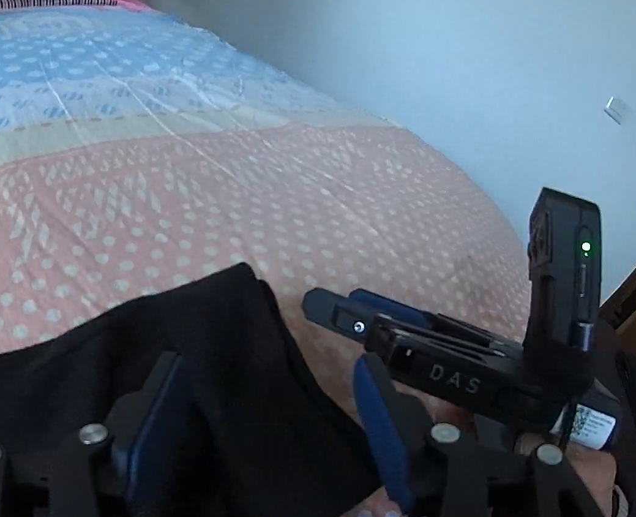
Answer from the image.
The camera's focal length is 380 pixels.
Question: I'm trying to tell which is farther from the camera, the spot at x=376, y=389 or the spot at x=133, y=8.
Answer: the spot at x=133, y=8

Question: I need the depth offset of the spot at x=545, y=160 relative to the spot at x=81, y=239, please. Measure in mm.
Answer: ~831 mm

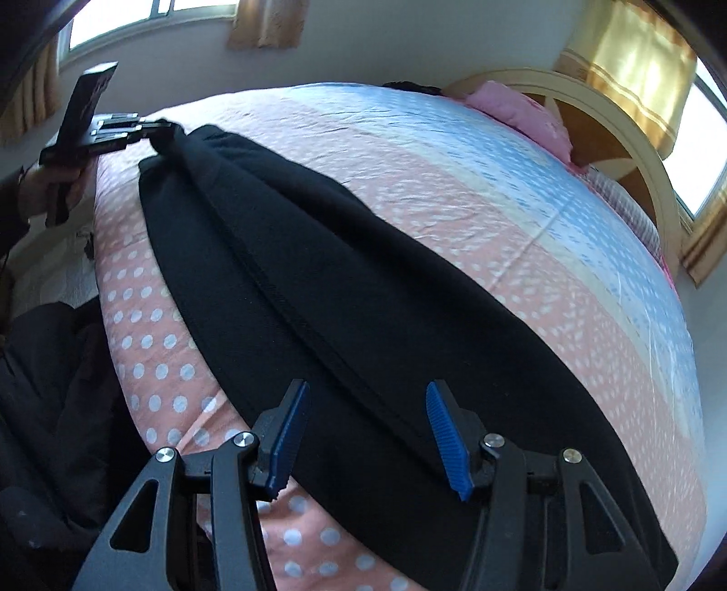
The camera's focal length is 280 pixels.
Question: I'm trying to tell which is farther from the camera, the spot at x=355, y=177 or the spot at x=440, y=482.
Answer: the spot at x=355, y=177

Question: I need the depth offset of the spot at x=400, y=172 relative to the spot at x=336, y=275, please. Measure in mm.
Answer: ~148 mm

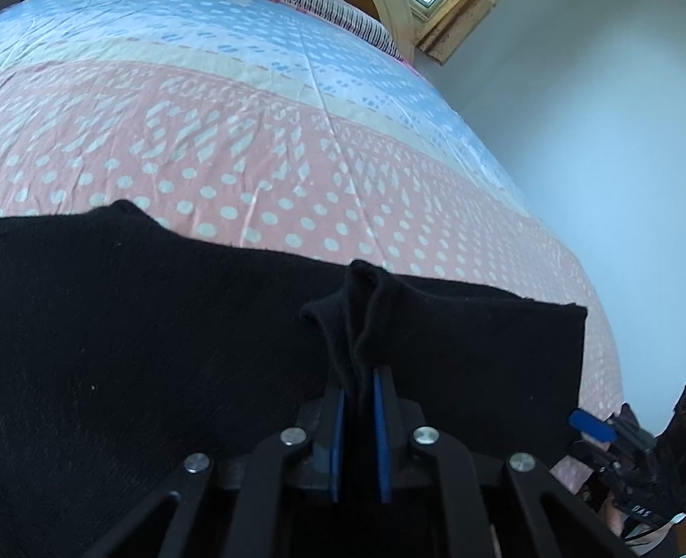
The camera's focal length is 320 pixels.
Question: I'm trying to tell which is farther from the camera, the spot at x=370, y=77 or the spot at x=182, y=321.
Answer: the spot at x=370, y=77

Question: I need the depth offset of the spot at x=147, y=223 relative to the spot at x=294, y=431, please. Measure in mm.
Answer: ~29 mm

